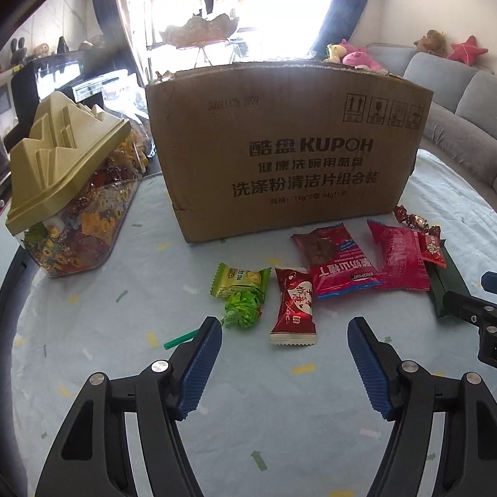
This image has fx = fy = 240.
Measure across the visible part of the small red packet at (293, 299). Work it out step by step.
Actual size: about 5.4 cm
Edges: (293, 345), (294, 270)
Size in the image = sqrt((294 - 293)^2 + (345 - 270)^2) = 75 px
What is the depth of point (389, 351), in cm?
8.3
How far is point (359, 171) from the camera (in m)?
0.19
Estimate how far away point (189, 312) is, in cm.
16.9
